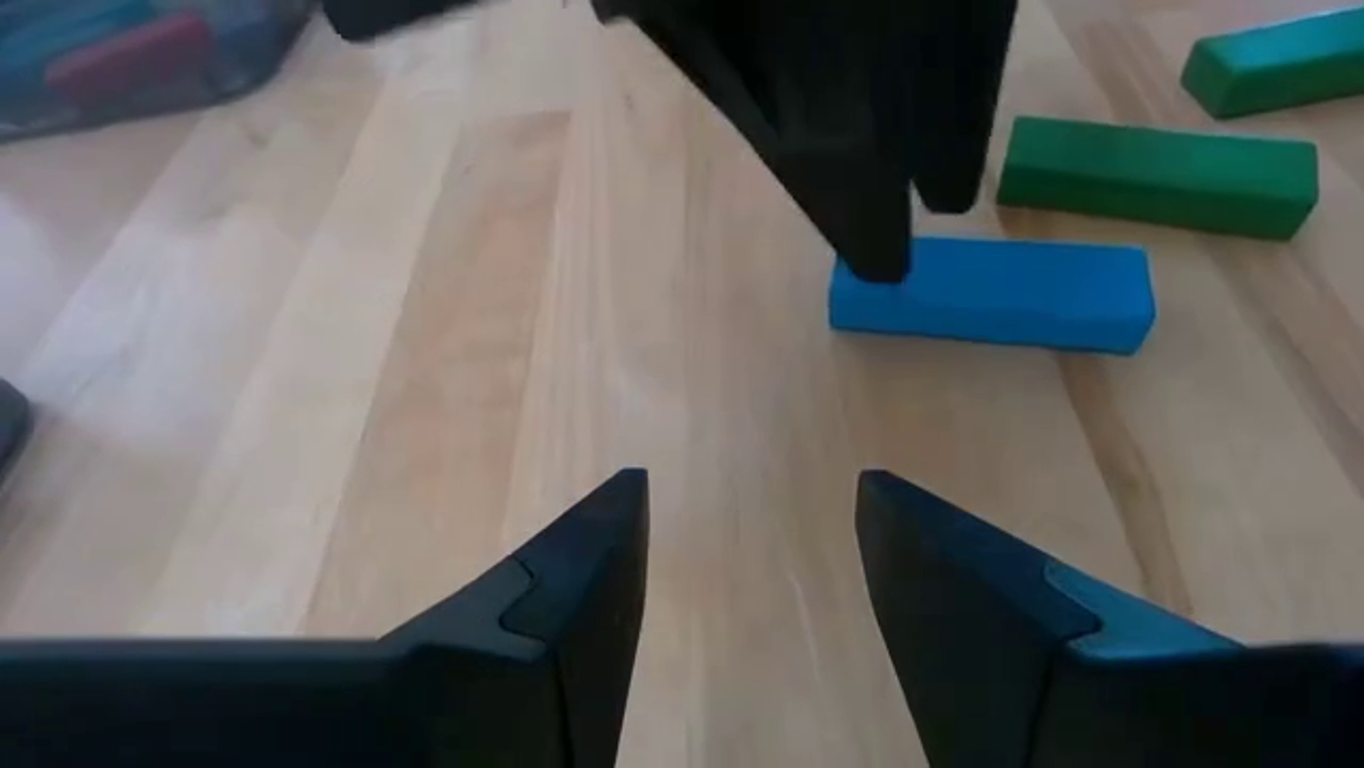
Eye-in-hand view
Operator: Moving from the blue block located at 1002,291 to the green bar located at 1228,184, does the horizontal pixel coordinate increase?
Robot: yes
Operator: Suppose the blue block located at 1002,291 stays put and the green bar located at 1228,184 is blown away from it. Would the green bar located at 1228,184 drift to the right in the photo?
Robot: yes
